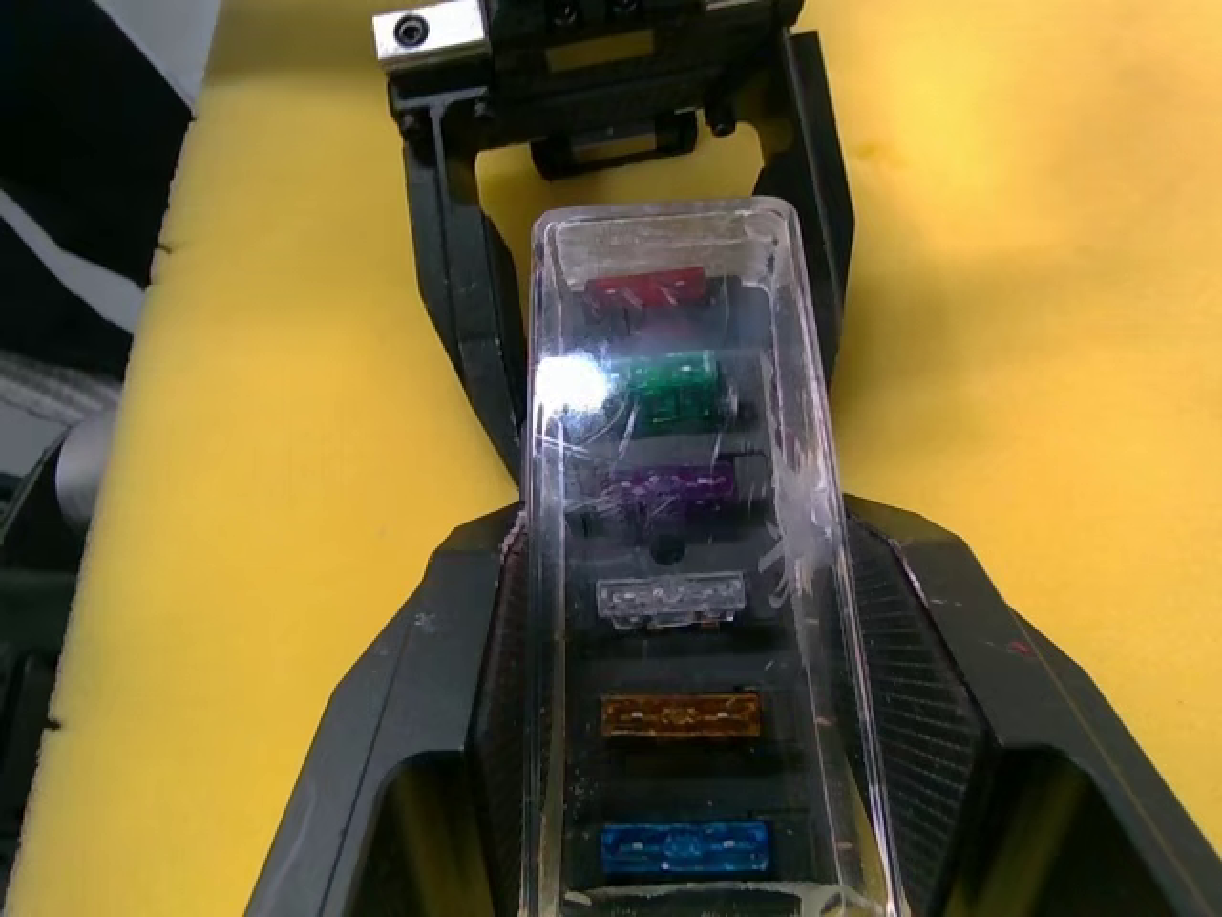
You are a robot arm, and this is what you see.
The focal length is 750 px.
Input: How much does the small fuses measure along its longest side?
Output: 1.7cm
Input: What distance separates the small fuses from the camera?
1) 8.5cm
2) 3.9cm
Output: 1)
